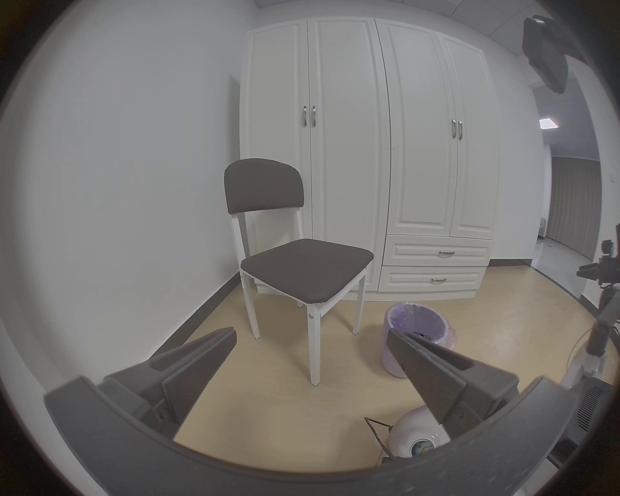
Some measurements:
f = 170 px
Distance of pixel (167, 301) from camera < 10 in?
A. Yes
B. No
B
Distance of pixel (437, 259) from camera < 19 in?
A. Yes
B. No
B
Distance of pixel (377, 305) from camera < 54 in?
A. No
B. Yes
B
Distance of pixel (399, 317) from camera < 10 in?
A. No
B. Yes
A
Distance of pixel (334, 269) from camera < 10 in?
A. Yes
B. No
B
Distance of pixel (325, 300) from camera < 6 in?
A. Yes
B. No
B
